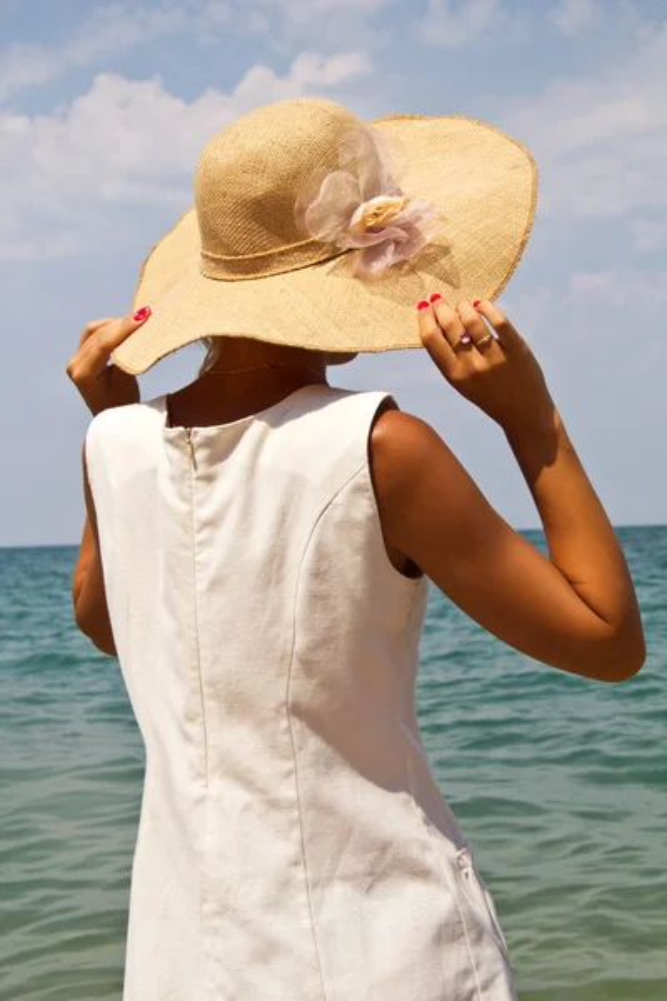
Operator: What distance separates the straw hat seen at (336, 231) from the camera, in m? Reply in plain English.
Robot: 2.44 metres, roughly.
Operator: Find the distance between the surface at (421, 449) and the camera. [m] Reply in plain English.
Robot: The surface at (421, 449) sits about 2.27 metres away.
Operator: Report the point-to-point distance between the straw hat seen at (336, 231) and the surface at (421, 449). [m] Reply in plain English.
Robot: approx 0.32 metres
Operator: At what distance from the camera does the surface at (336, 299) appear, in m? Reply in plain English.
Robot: It's about 2.43 metres away.
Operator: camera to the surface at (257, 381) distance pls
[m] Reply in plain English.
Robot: 2.44 metres, roughly.
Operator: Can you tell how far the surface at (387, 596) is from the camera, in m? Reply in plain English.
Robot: Around 2.33 metres.
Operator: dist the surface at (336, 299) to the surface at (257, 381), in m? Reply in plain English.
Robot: Estimated: 0.13 metres.
